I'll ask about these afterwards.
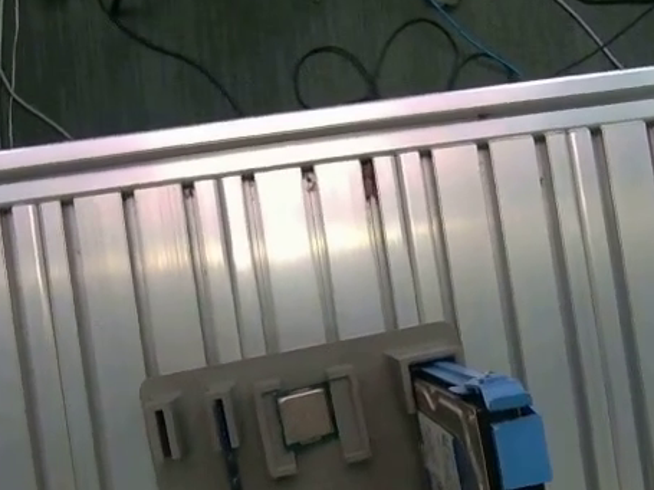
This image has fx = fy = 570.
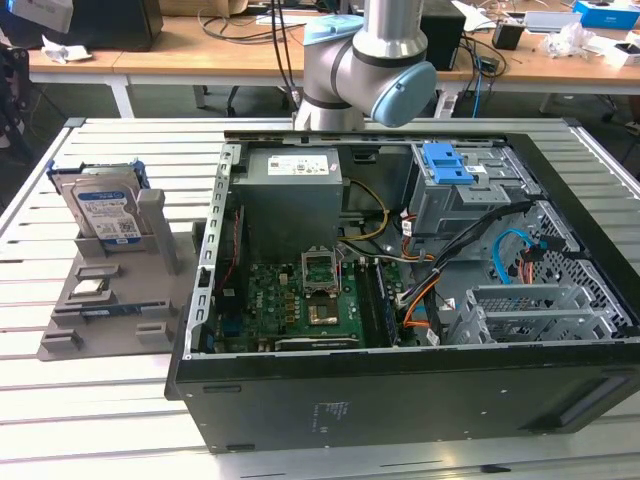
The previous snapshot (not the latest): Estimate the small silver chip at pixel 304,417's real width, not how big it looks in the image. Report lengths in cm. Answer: 3
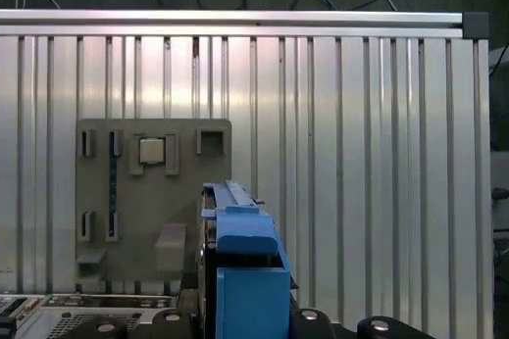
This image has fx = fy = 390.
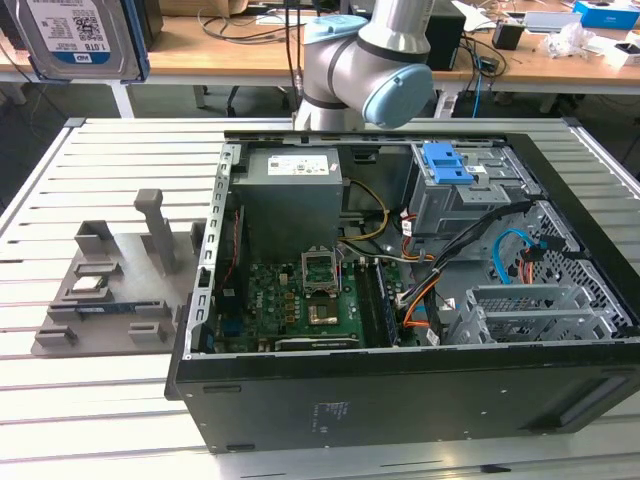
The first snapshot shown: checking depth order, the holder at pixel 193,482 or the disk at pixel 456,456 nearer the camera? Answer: disk
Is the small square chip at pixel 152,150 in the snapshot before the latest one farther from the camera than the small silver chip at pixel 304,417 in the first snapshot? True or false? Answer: true
